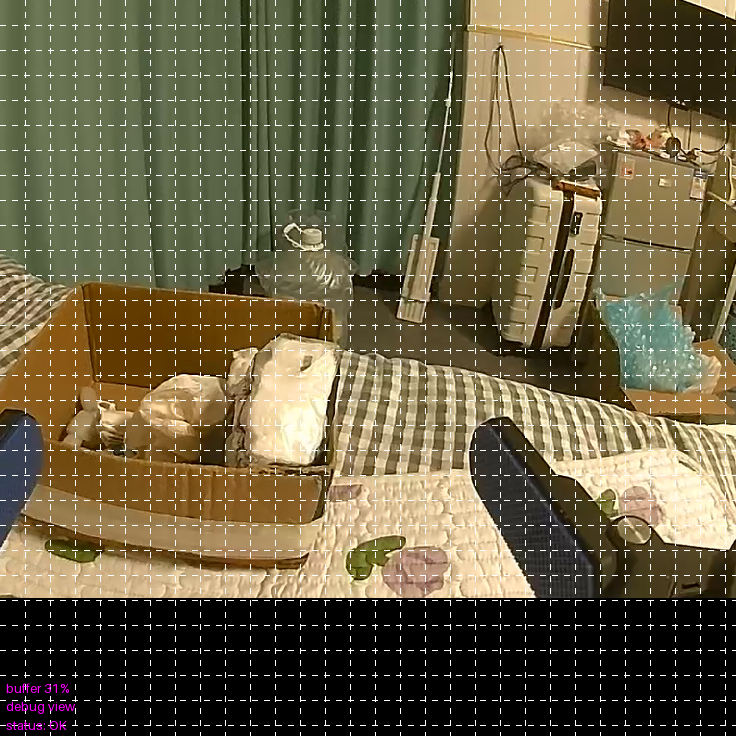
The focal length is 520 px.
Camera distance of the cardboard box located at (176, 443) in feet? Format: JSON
{"answer_ft": 1.0}

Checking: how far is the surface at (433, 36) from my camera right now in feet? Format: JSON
{"answer_ft": 6.1}

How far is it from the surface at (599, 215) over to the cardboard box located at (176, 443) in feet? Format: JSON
{"answer_ft": 5.2}

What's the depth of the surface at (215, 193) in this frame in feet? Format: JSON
{"answer_ft": 6.1}

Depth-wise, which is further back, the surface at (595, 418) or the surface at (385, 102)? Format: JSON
{"answer": "surface at (385, 102)"}

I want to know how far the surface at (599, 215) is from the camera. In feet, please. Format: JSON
{"answer_ft": 5.1}

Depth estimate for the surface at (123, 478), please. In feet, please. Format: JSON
{"answer_ft": 0.8}

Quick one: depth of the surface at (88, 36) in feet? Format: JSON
{"answer_ft": 3.2}

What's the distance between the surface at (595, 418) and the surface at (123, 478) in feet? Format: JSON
{"answer_ft": 1.3}

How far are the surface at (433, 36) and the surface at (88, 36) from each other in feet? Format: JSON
{"answer_ft": 4.4}

